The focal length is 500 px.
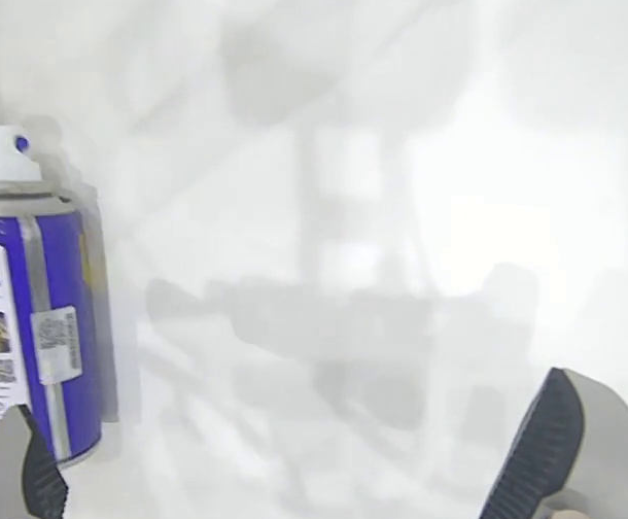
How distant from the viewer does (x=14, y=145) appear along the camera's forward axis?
17.0 cm

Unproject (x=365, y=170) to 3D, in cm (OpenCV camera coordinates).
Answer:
(1.6, -2.6, 16.3)

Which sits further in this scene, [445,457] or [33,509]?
[445,457]

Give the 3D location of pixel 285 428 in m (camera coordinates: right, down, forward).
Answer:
(-0.012, 0.068, 0.187)

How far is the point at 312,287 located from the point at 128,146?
8.1 centimetres

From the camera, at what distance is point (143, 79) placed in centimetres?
17.4

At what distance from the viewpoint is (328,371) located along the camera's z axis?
0.585 feet

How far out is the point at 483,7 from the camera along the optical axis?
0.482ft

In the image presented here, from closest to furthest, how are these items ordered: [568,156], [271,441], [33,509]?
[33,509]
[568,156]
[271,441]

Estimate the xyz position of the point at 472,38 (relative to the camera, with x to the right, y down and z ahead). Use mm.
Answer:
(44, -60, 149)

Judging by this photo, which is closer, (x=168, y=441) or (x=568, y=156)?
(x=568, y=156)

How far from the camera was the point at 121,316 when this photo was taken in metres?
0.194

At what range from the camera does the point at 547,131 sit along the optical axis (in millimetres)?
149

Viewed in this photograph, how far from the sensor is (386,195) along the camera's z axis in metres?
0.163

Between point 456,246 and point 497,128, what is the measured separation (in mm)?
36

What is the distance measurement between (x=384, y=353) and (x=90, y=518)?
0.170 metres

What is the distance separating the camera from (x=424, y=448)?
0.574 feet

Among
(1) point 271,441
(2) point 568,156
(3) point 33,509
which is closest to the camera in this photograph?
(3) point 33,509

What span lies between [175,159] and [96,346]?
0.085 m

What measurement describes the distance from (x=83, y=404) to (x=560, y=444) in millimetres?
166

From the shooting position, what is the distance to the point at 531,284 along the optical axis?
157 millimetres

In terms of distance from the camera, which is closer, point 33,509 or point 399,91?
point 33,509

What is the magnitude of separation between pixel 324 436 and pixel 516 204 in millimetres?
106
